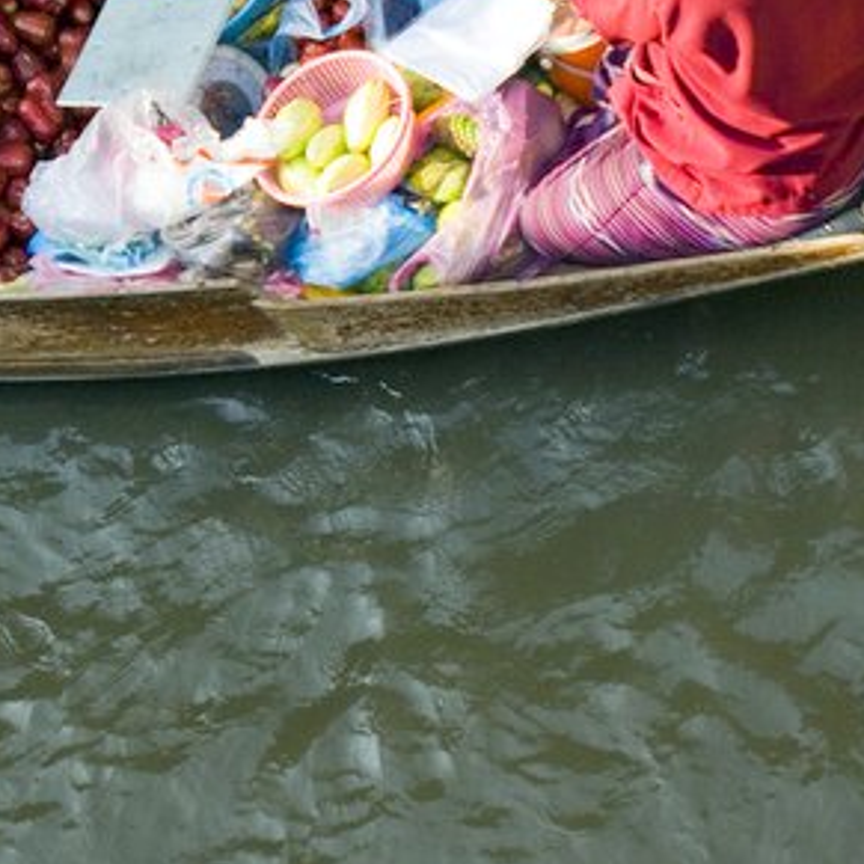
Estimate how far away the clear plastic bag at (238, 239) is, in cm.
433.2
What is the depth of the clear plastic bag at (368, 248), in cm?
426.6
